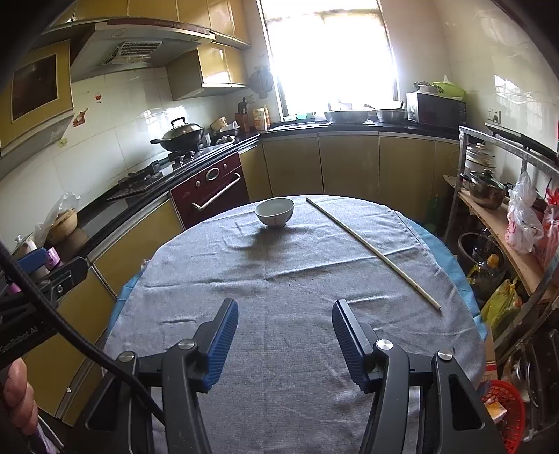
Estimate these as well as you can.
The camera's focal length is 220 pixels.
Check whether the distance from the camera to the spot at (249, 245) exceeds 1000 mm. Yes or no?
No.
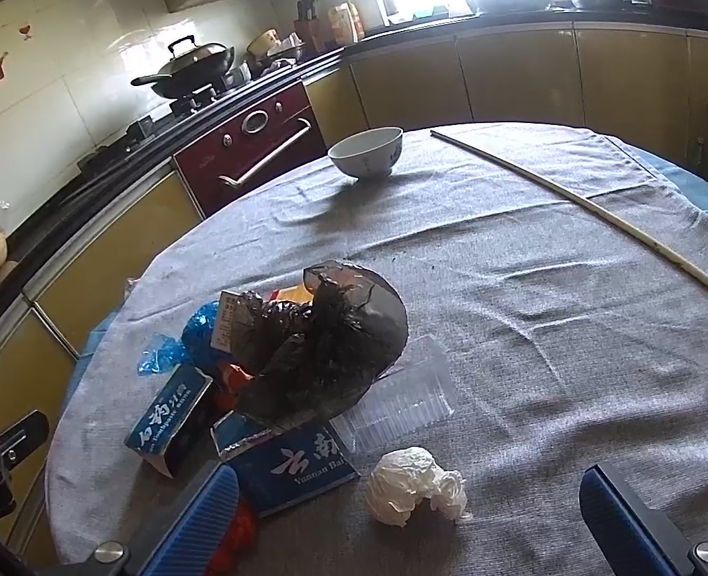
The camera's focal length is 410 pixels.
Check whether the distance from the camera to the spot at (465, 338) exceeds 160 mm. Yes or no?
Yes.
